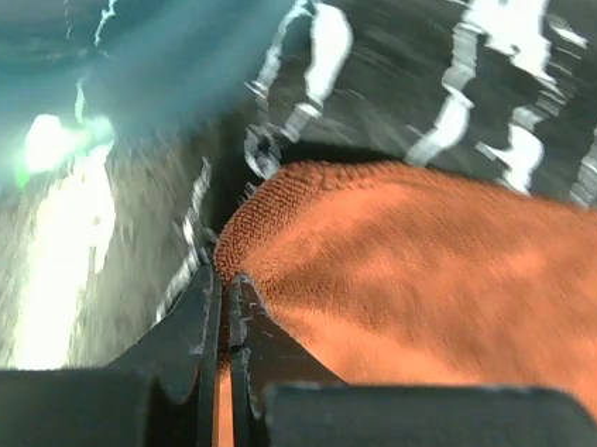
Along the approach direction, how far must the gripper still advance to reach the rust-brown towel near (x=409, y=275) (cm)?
1.4 centimeters

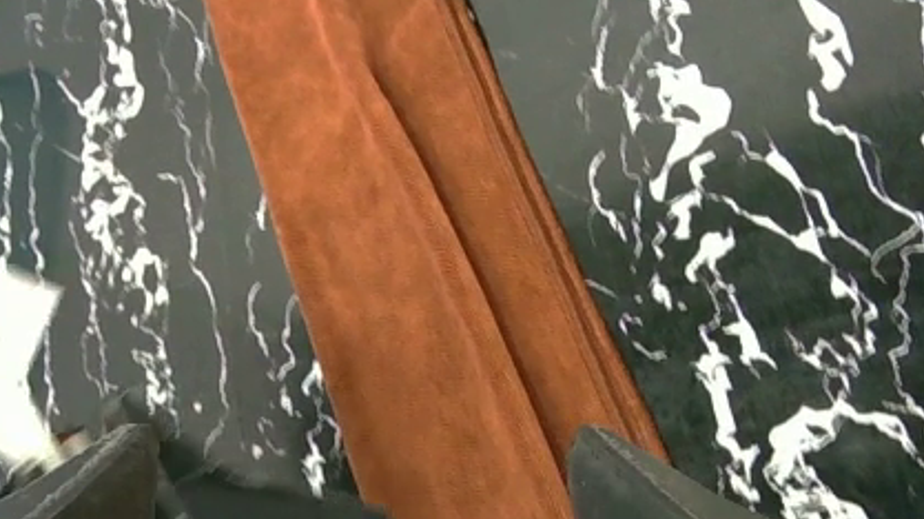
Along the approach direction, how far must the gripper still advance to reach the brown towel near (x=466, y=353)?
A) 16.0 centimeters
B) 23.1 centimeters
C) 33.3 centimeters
A

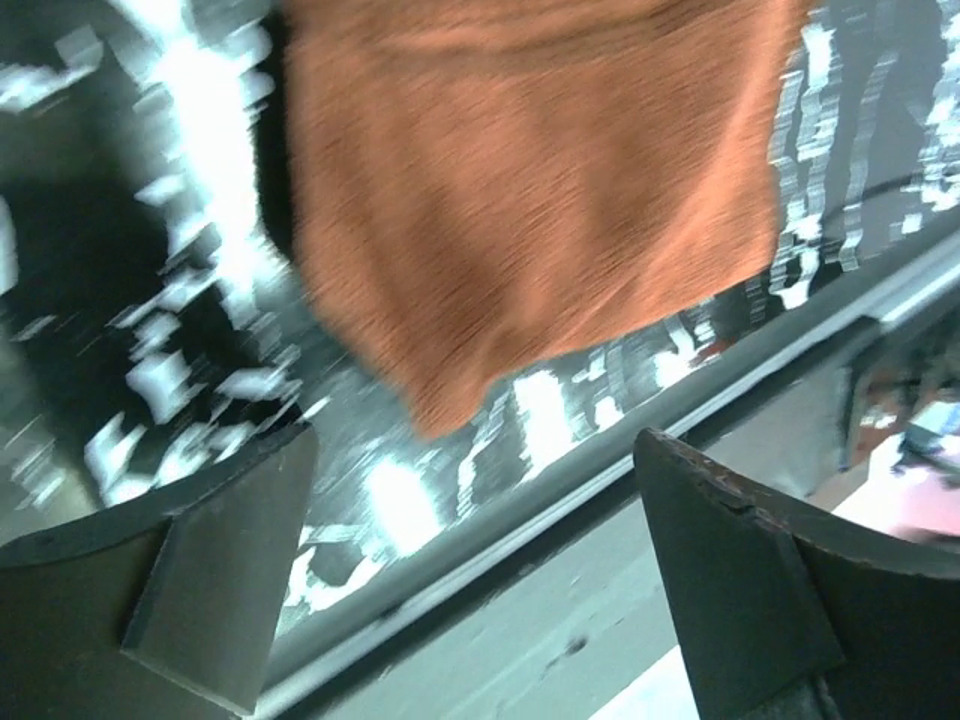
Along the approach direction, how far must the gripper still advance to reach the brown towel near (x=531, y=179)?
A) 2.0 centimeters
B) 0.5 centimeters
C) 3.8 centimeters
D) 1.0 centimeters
C

